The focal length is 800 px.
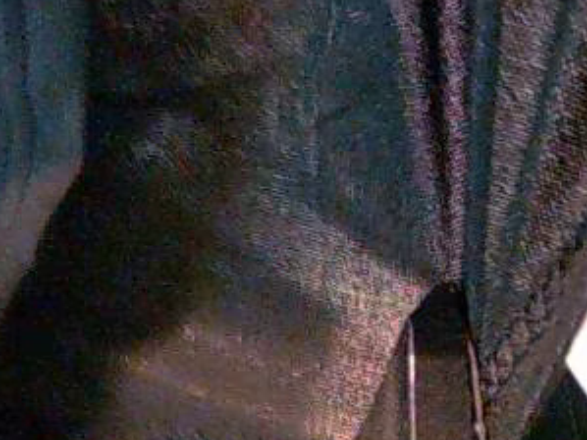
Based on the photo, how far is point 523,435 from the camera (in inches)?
2.80

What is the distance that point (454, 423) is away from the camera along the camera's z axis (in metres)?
0.074

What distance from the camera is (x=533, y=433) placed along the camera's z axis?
0.233 ft

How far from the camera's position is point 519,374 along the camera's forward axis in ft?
0.257
